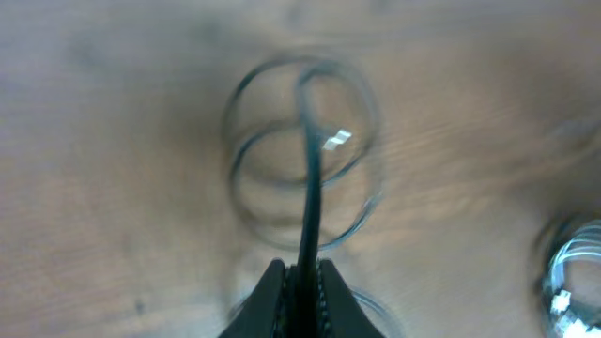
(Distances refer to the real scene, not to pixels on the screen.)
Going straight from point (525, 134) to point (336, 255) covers two hundred sixty-six millimetres.
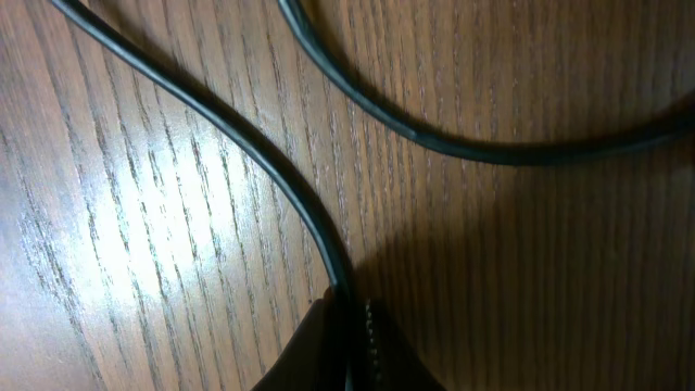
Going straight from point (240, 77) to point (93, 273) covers sixty-nine millimetres.
